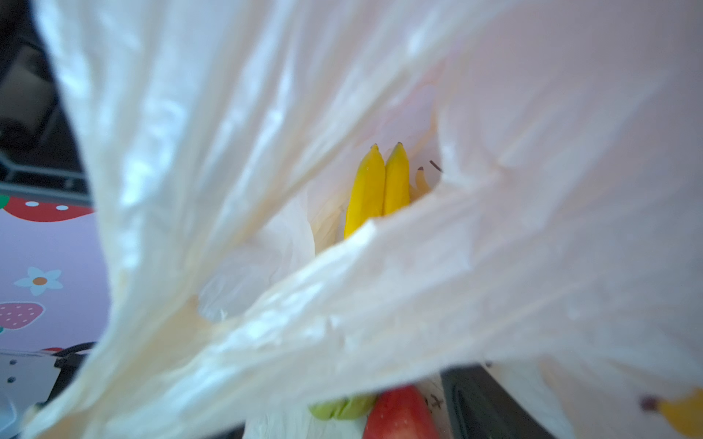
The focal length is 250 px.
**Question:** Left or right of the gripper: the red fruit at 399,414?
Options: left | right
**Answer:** right

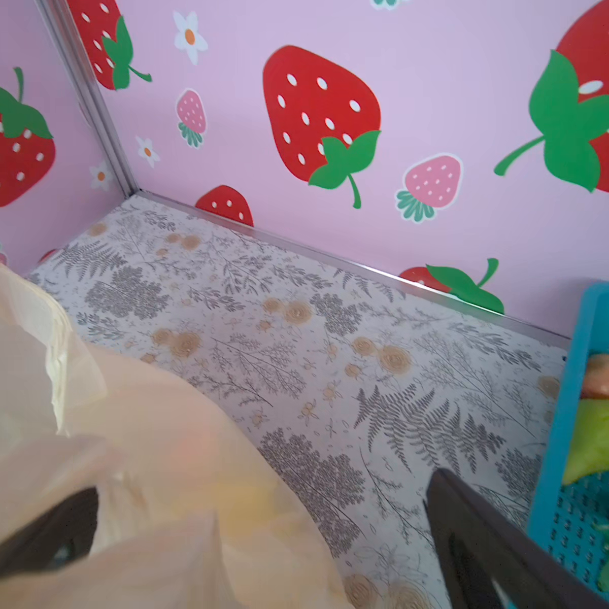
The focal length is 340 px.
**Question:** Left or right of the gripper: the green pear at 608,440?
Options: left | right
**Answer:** right

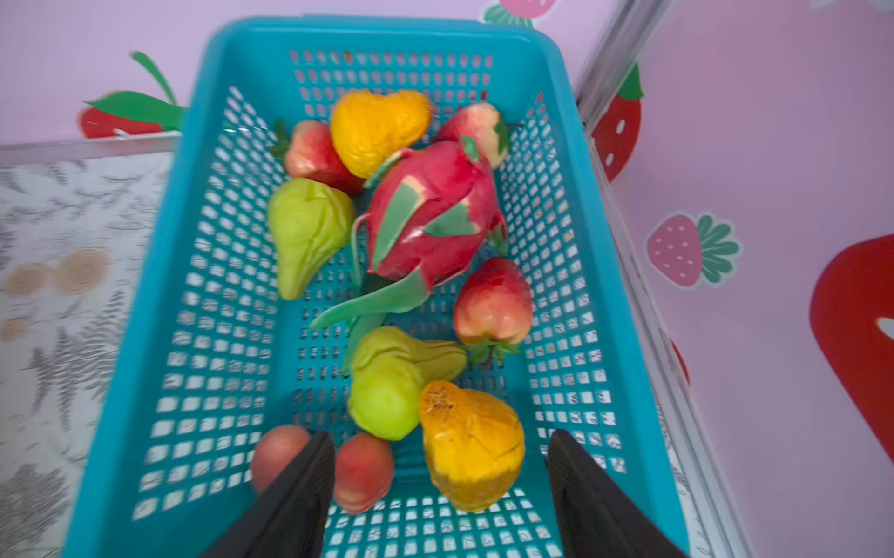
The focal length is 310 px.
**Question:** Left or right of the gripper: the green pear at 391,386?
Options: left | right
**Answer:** left

